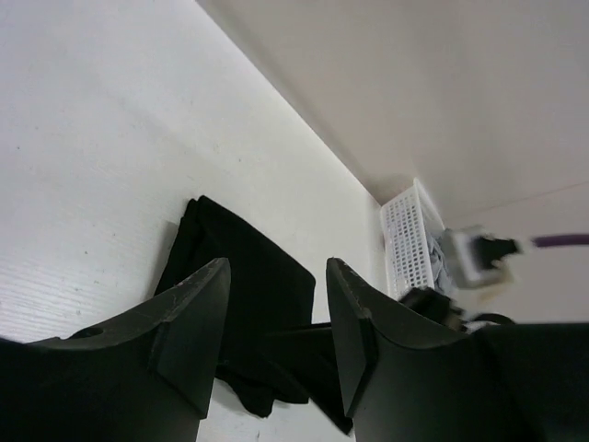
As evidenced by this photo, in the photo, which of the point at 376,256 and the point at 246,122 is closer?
the point at 246,122

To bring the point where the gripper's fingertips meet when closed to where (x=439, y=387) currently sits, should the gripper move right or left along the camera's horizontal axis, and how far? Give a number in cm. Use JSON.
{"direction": "right", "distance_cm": 2.4}

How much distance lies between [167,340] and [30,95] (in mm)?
290

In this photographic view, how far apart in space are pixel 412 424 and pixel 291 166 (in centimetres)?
53.9

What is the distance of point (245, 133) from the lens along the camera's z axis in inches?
19.52

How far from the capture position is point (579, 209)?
2.656 ft

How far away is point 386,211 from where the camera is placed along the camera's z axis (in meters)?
0.863

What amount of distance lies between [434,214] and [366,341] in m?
0.953

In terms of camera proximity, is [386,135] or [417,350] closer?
[417,350]

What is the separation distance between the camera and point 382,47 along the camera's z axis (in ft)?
1.857

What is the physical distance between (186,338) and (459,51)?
637 millimetres

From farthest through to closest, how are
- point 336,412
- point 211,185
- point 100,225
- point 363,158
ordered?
point 363,158
point 211,185
point 100,225
point 336,412

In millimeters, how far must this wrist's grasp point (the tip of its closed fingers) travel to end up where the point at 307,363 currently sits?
110

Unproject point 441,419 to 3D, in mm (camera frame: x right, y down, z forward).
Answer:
(20, 25, 46)

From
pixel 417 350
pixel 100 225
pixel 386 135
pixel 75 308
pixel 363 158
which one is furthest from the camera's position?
pixel 363 158

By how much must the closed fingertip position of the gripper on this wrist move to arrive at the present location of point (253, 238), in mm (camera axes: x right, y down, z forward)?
(-35, -2, 270)

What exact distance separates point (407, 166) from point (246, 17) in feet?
1.539

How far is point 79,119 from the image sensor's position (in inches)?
11.86

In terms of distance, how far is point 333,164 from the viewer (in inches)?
28.53

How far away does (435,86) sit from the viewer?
62.3 cm

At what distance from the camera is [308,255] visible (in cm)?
54.8

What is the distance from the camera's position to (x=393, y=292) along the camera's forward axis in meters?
0.769

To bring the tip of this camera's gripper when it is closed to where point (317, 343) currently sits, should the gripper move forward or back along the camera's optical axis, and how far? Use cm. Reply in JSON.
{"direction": "forward", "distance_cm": 8.3}

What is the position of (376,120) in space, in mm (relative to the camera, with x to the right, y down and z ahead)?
(175, -207, 700)

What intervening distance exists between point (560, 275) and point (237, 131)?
0.770m

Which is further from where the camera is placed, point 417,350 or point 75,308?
point 75,308

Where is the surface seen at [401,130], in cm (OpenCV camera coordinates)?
(22.9, -19.3, 71.9)
